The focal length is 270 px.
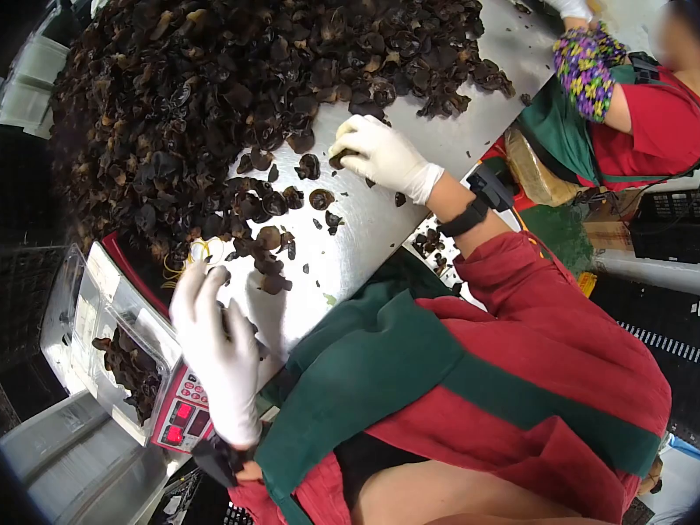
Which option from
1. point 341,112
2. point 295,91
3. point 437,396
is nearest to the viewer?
point 437,396

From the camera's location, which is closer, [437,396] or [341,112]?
[437,396]

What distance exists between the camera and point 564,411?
0.362 feet

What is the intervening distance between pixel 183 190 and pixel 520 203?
3.323ft

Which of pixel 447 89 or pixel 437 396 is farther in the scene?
pixel 447 89

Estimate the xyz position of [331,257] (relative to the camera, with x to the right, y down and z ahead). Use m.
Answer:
(-0.026, -0.006, 0.381)

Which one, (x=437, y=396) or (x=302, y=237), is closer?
(x=437, y=396)

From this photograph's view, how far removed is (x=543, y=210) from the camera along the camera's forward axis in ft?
4.20

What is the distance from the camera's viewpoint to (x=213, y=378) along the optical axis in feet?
0.71

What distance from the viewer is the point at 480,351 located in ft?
0.58

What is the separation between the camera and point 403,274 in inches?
15.60

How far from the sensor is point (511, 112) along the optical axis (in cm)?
38.0

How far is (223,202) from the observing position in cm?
35.6

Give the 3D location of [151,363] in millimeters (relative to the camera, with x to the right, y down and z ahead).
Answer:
(-230, 117, 231)

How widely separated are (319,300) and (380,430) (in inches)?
9.34

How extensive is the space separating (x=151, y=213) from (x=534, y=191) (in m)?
0.96

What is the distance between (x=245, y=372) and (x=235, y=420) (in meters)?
0.06

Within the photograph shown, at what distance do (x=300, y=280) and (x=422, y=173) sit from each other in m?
0.22

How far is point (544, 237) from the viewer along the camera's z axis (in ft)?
4.31

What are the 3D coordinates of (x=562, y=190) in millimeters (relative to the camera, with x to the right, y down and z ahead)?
(652, -219, 615)

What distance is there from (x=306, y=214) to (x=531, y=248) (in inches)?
11.94

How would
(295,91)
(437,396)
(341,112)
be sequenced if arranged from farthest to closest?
1. (341,112)
2. (295,91)
3. (437,396)

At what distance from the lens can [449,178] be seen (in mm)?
311
